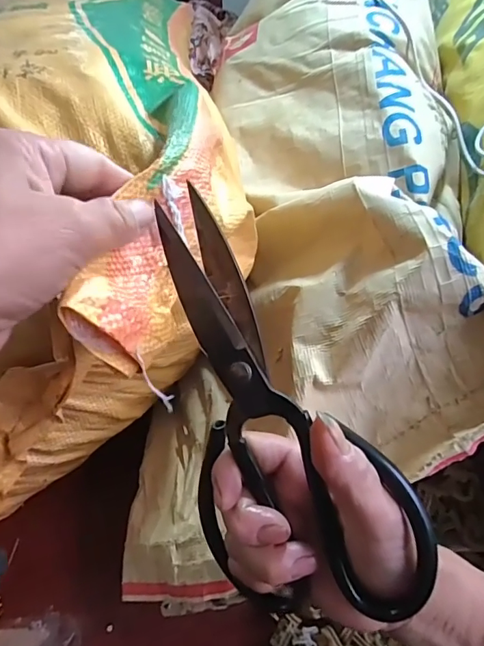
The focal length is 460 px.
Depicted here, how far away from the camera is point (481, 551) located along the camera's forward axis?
380 millimetres

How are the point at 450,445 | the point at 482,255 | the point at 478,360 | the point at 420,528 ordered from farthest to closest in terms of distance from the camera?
1. the point at 482,255
2. the point at 478,360
3. the point at 450,445
4. the point at 420,528

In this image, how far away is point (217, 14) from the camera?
0.974 metres

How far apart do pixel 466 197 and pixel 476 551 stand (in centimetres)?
32.8

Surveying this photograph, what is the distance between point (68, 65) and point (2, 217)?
0.856 feet

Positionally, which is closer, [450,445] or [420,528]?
[420,528]

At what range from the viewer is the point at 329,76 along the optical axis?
1.529 ft

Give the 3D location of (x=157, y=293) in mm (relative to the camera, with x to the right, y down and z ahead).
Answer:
(-37, -13, 205)

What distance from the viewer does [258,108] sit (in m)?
0.494

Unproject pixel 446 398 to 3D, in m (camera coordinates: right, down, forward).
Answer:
(0.129, 0.048, 0.293)

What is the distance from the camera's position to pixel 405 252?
0.960 feet

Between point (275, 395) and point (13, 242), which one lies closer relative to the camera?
point (13, 242)

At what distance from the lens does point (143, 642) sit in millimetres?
367

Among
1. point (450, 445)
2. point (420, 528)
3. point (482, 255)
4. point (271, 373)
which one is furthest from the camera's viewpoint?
point (482, 255)

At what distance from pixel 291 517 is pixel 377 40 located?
457mm

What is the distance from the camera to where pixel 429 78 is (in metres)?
0.513

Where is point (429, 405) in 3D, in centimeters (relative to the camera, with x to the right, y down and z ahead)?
(11.9, 5.2, 29.3)

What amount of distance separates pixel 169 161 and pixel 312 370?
15.4 cm

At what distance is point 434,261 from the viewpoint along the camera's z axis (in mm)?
276

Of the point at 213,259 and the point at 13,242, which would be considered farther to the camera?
the point at 213,259

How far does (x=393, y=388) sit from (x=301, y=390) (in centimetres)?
6.1

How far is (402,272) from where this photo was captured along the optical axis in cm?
28.2
